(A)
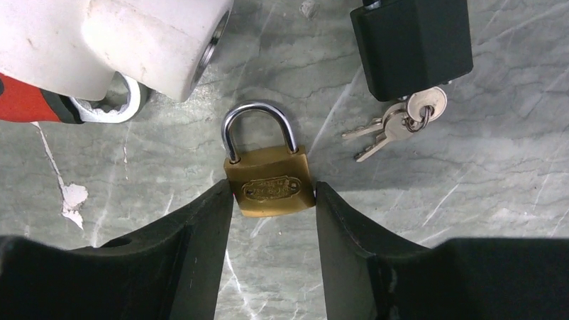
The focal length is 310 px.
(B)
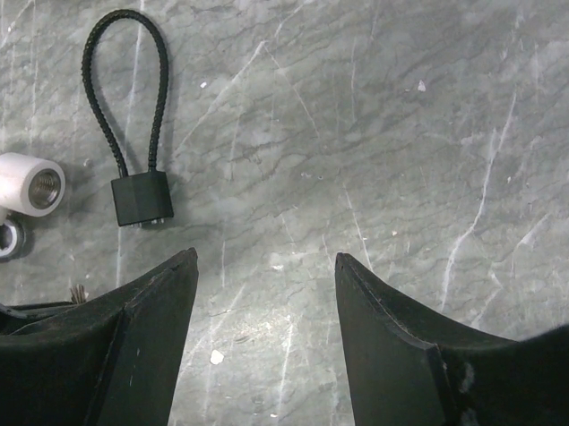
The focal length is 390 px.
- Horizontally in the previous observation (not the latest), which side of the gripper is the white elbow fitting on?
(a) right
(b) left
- b
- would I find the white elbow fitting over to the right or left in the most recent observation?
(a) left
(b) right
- a
